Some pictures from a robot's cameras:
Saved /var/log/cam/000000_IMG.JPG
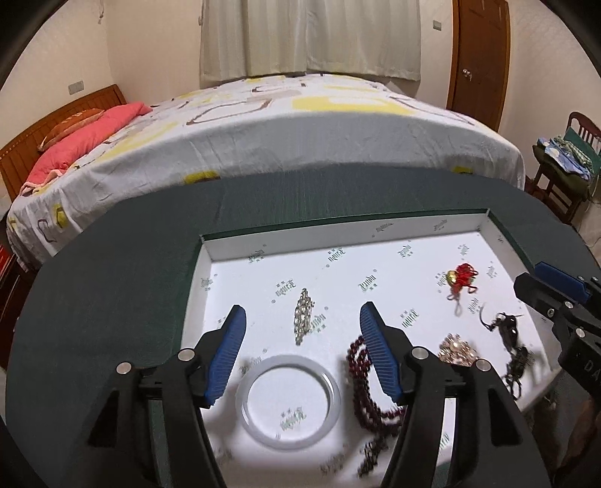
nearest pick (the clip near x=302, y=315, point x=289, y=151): clip near x=302, y=315
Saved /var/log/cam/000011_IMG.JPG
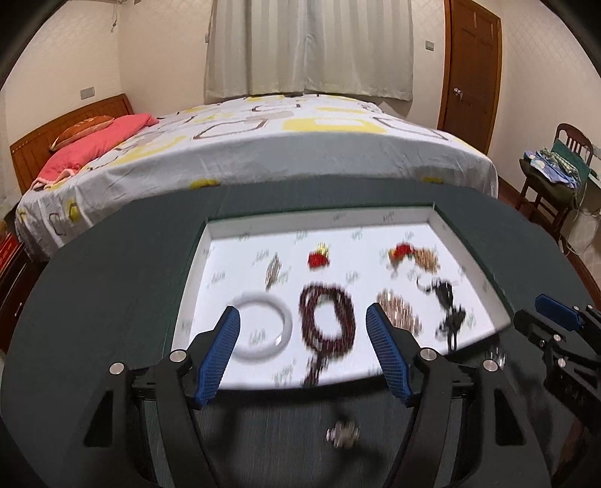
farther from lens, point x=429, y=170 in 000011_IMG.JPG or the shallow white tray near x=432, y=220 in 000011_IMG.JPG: point x=429, y=170 in 000011_IMG.JPG
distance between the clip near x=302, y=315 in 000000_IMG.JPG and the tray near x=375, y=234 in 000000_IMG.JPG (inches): 4.3
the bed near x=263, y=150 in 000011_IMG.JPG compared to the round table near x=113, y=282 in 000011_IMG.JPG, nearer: round table
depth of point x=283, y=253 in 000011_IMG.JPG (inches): 10.9
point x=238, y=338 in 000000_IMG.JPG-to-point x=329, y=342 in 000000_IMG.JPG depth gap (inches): 2.2
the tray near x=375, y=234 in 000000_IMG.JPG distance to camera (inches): 8.7
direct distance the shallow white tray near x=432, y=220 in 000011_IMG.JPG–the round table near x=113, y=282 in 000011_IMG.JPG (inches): 19.1
